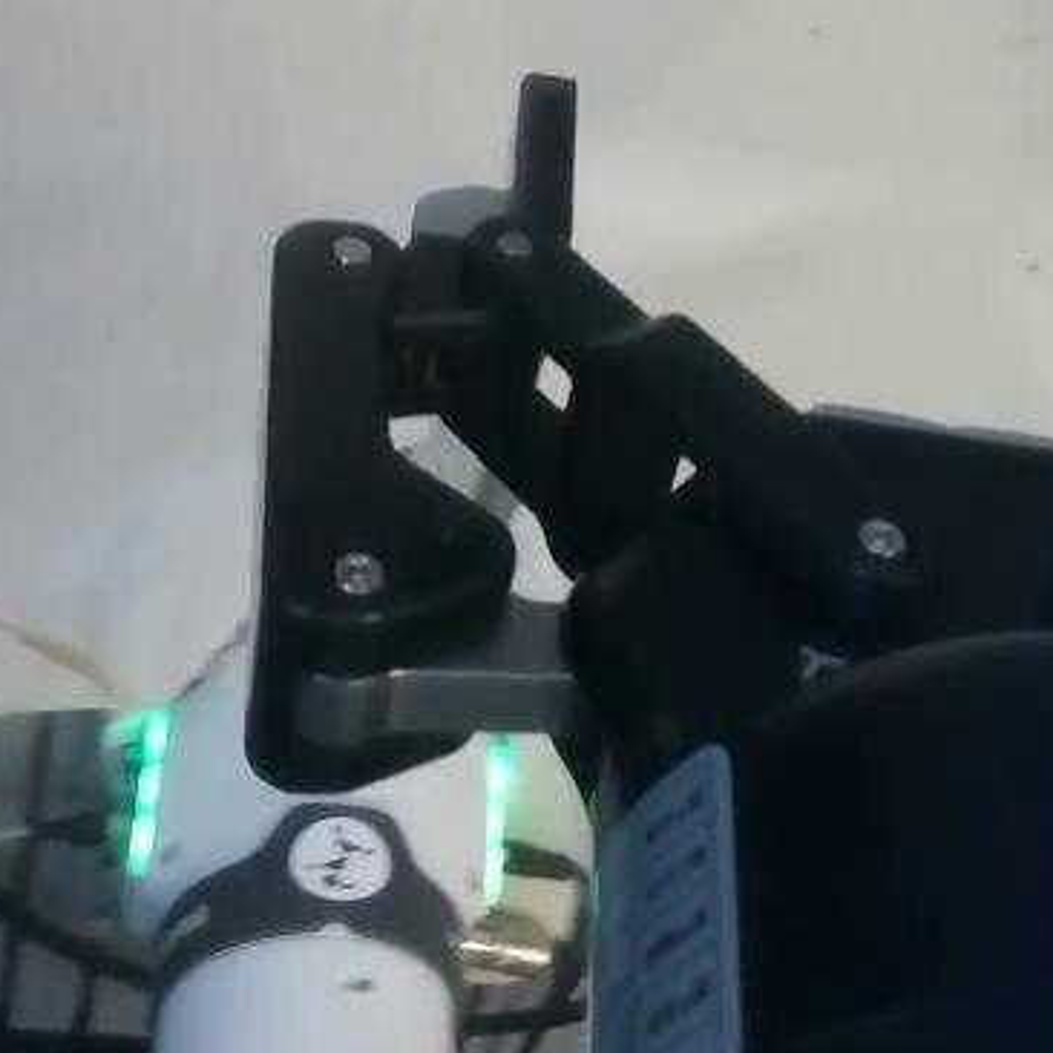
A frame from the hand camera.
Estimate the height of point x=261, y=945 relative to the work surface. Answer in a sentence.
It's 17.0 centimeters up.
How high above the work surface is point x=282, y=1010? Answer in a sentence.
It's 19.6 centimeters up.
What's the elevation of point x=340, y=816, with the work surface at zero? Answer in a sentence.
Its height is 11.9 centimeters.
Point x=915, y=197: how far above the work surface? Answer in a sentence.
Its height is 0.0 centimeters.
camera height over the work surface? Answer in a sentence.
It's 54.7 centimeters up.
